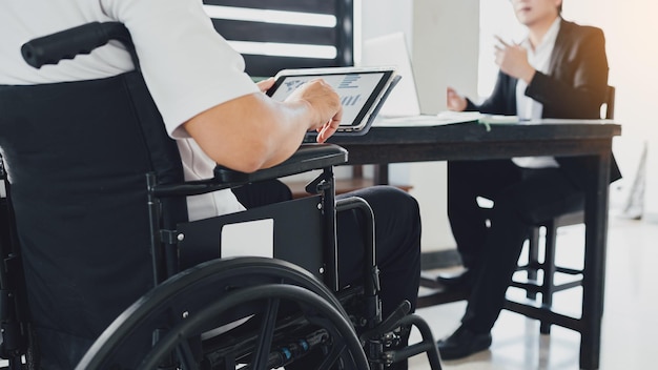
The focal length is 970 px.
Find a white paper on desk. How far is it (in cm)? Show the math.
Pixel: (428, 120)
Edges: (373, 124), (481, 115)
Span in the image = sqrt((481 - 373)**2 + (124 - 115)**2) = 108 px
Real span ~ 26.2 cm
Depth = focal length * real span / span in the image = 970 * 26.2 / 108 = 235.3 cm
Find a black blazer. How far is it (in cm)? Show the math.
Pixel: (562, 85)
Edges: (543, 117), (598, 28)
Span in the image = sqrt((598 - 543)**2 + (117 - 28)**2) = 105 px
Real span ~ 31.2 cm
Depth = focal length * real span / span in the image = 970 * 31.2 / 105 = 288.2 cm
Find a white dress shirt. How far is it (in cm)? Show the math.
Pixel: (528, 102)
Edges: (528, 167), (558, 17)
Span in the image = sqrt((558 - 528)**2 + (167 - 17)**2) = 153 px
Real span ~ 48.4 cm
Depth = focal length * real span / span in the image = 970 * 48.4 / 153 = 306.8 cm
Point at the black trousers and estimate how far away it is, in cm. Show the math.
Pixel: (500, 223)
Edges: (465, 324), (519, 168)
Span in the image = sqrt((519 - 465)**2 + (324 - 168)**2) = 165 px
Real span ~ 44.8 cm
Depth = focal length * real span / span in the image = 970 * 44.8 / 165 = 263.4 cm
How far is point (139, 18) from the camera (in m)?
1.534
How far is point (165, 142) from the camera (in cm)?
158.6
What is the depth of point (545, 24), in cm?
306.3
